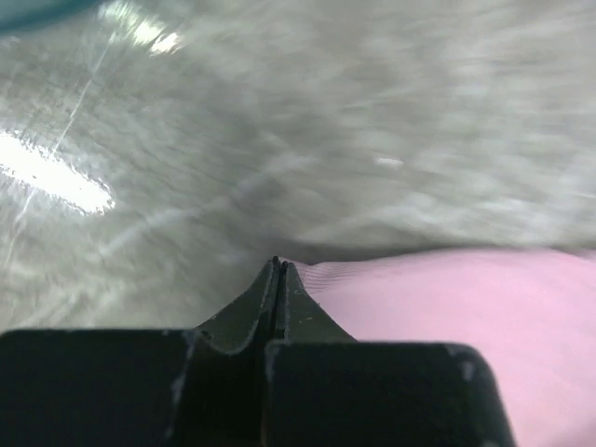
Input: How far does the camera sit from pixel (109, 177)?
Output: 161 millimeters
Input: Pixel (338, 151) or pixel (105, 142), which one's closer?
Output: pixel (105, 142)
Input: For this image, determine the depth of pixel (426, 253).
Output: 234 millimeters
Input: How far is pixel (208, 54) from where the picture was taken?
Output: 156 millimeters
Input: Estimate the true distance between pixel (105, 142) and pixel (270, 195).
Output: 78 millimeters
Input: What is the distance between the camera and pixel (270, 195)?
Output: 187 millimeters
